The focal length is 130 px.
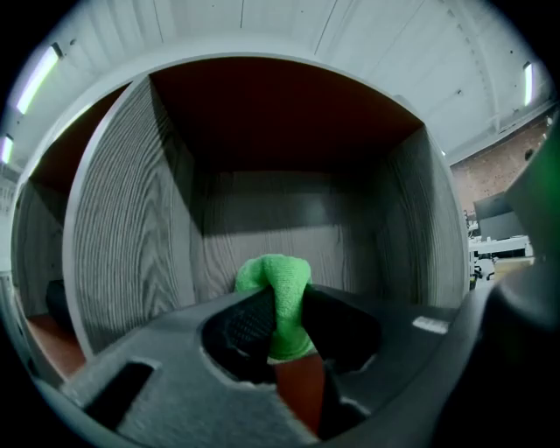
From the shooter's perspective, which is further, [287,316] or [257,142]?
[257,142]

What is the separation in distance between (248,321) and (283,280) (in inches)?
1.39

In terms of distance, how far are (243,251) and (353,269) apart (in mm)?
153

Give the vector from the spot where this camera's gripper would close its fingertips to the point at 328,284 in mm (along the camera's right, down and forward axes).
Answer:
(53, 30, 52)

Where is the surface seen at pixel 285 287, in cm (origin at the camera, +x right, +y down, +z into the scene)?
(0.2, 4.5, 8.6)

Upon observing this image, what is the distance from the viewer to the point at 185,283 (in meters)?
0.091

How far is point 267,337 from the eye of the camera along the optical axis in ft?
0.254

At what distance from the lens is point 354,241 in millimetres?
182

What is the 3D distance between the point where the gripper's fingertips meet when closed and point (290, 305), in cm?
2.6

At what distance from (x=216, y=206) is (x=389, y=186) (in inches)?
9.12

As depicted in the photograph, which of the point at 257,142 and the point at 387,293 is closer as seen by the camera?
the point at 257,142

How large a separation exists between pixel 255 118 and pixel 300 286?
0.137 metres

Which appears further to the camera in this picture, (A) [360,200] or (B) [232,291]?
(A) [360,200]

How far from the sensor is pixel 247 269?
106 mm

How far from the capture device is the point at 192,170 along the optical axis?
12.3 cm

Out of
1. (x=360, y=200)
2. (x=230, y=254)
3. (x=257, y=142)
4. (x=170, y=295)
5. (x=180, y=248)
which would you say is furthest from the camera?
(x=360, y=200)

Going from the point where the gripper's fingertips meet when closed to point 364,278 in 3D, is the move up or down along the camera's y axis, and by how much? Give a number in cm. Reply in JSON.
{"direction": "down", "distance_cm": 3.2}

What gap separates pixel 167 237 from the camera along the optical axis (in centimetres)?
7.7

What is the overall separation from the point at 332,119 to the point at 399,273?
20.4 cm

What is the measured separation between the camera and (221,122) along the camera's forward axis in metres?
0.089

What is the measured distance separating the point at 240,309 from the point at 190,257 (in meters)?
0.084

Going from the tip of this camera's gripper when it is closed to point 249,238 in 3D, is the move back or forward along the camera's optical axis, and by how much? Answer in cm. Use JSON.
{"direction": "forward", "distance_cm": 4.5}

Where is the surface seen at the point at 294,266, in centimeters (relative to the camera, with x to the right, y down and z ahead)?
(0.8, 3.2, 9.3)

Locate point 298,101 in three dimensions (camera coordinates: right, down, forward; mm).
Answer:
(12, -92, 79)

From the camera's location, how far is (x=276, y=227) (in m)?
0.164

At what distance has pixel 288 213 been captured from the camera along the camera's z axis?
170 mm

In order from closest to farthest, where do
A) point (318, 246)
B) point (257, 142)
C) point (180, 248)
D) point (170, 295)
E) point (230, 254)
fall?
point (170, 295)
point (180, 248)
point (257, 142)
point (230, 254)
point (318, 246)
